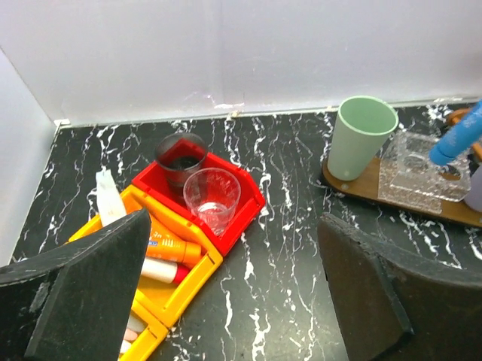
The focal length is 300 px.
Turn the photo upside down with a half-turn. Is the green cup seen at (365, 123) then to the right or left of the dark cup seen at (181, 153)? Left.
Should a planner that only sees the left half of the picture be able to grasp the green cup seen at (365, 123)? No.
